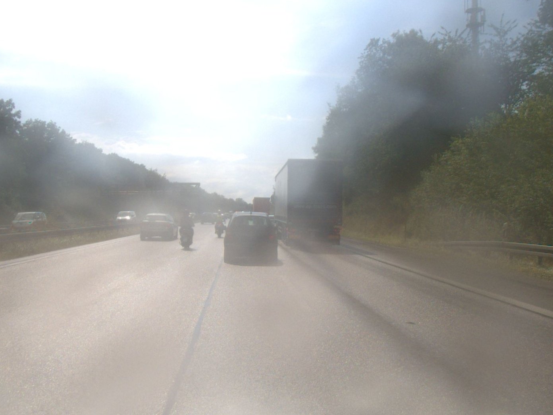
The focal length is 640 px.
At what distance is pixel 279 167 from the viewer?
29484 millimetres

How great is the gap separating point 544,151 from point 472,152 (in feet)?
25.5

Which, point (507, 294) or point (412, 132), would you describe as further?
point (412, 132)

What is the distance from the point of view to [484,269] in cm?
1898

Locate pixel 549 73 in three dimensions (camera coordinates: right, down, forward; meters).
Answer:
(19.73, -9.24, 47.12)

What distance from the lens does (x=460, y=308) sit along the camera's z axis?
1065cm

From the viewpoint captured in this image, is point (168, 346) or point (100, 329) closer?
point (168, 346)

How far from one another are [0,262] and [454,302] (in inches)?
537

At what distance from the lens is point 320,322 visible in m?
9.26

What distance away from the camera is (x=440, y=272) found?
17.8m

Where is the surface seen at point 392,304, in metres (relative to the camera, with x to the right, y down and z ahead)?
(2.01, 1.59, 11.15)

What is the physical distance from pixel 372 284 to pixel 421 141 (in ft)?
118

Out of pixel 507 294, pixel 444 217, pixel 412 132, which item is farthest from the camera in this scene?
pixel 412 132

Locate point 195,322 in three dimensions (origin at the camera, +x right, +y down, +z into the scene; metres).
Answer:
(-1.15, 1.56, 9.05)

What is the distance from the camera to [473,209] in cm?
3145

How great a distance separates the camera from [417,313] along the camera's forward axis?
1023 cm

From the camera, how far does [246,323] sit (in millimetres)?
9036

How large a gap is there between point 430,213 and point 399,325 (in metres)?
30.3

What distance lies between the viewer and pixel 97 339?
25.0 ft

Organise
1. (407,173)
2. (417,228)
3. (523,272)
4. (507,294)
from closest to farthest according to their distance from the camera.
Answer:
(507,294)
(523,272)
(417,228)
(407,173)

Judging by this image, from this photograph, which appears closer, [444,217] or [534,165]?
[534,165]

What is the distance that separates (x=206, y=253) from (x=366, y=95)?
42.8 meters

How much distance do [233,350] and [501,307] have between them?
566 centimetres
